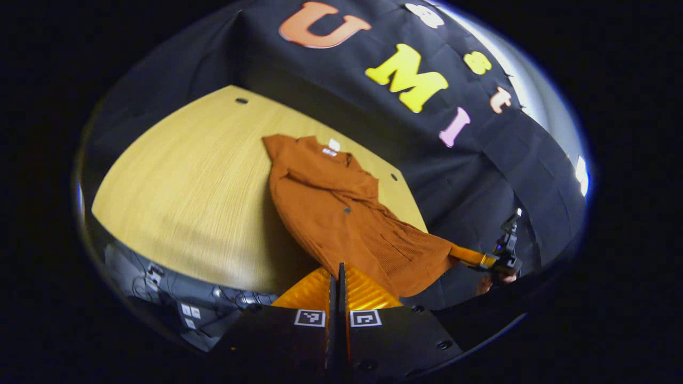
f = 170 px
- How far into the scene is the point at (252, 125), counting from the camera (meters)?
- 0.441 meters
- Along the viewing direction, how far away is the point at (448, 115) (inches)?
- 25.6 inches
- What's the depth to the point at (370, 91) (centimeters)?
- 56.2 centimeters
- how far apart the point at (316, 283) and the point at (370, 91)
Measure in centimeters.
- 72.1 centimeters
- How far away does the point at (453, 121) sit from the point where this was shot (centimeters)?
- 67.8 centimeters
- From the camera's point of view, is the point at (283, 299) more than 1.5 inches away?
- yes
